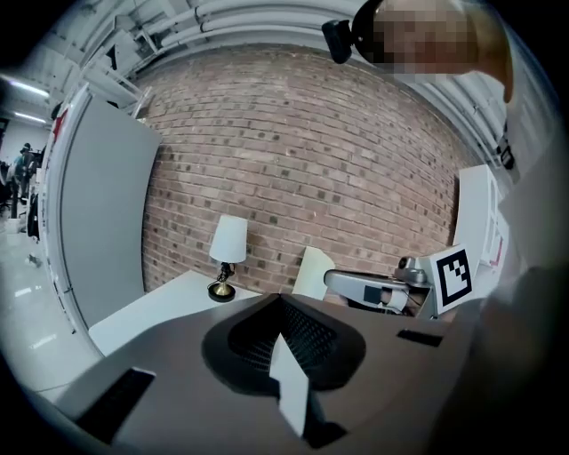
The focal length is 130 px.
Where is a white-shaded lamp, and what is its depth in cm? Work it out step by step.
Pixel: (228, 249)
Edge pixels: (209, 255), (242, 262)
Apparent span = sqrt((242 - 209)^2 + (262 - 255)^2) = 34 px
Physical span ≈ 13.5 cm
Depth = focal length * physical span / apparent span = 130 * 13.5 / 34 = 51.6 cm
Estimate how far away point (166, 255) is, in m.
0.706
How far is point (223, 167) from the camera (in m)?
0.651
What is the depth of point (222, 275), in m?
0.577
